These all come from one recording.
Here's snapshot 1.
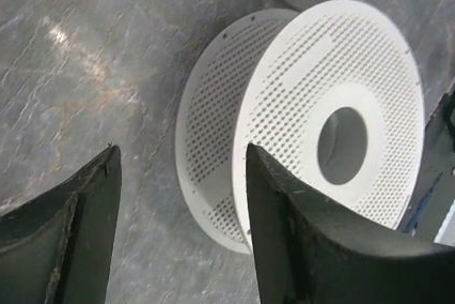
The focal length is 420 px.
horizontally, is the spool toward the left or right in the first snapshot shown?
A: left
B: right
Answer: B: right
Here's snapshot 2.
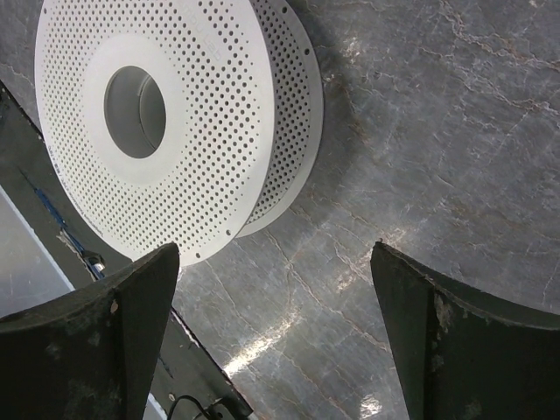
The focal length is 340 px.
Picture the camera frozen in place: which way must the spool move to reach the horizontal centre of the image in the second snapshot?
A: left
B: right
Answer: B: right
